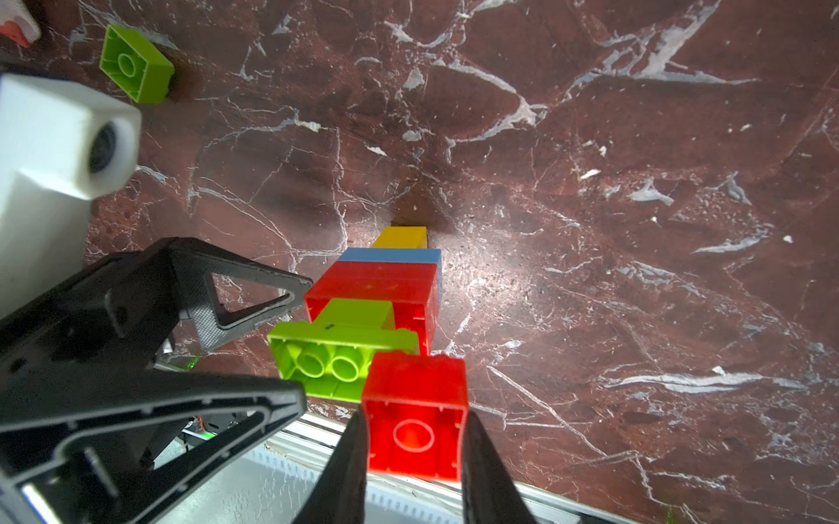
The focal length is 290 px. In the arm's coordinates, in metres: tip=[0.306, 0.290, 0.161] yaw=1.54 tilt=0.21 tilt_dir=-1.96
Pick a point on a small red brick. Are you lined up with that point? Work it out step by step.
Small red brick: at (415, 399)
Spot straight below the gripper: (415, 424)
Error right in the picture ≈ 0.001 m
Error up in the picture ≈ 0.013 m
Picture right, in the arm's axes = (cos(yaw), sin(yaw)) = (cos(1.54), sin(1.54)) = (0.031, 1.000)
Picture up, in the arm's axes = (-sin(yaw), cos(yaw)) = (-1.000, 0.031)
Move = error right * picture right + error up * picture up = 0.001 * (0.031, 1.000) + 0.013 * (-1.000, 0.031) = (-0.013, 0.001) m
Goal = tip + move = (0.306, 0.290) + (-0.013, 0.001) = (0.293, 0.291) m
Length of the move = sqrt((-0.013)^2 + 0.001^2) = 0.013 m
Lined up (within 0.02 m)? 0.013 < 0.02, so yes
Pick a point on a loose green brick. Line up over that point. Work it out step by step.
Loose green brick: at (135, 63)
Spot straight below the gripper: (415, 424)
Error right in the picture ≈ -0.224 m
Error up in the picture ≈ 0.120 m
Picture right, in the arm's axes = (cos(yaw), sin(yaw)) = (cos(1.54), sin(1.54)) = (0.031, 1.000)
Picture up, in the arm's axes = (-sin(yaw), cos(yaw)) = (-1.000, 0.031)
Move = error right * picture right + error up * picture up = -0.224 * (0.031, 1.000) + 0.120 * (-1.000, 0.031) = (-0.127, -0.220) m
Goal = tip + move = (0.306, 0.290) + (-0.127, -0.220) = (0.179, 0.070) m
Length of the move = sqrt((-0.127)^2 + (-0.220)^2) = 0.254 m
Already lined up (within 0.02 m)? 0.254 >= 0.02, so no
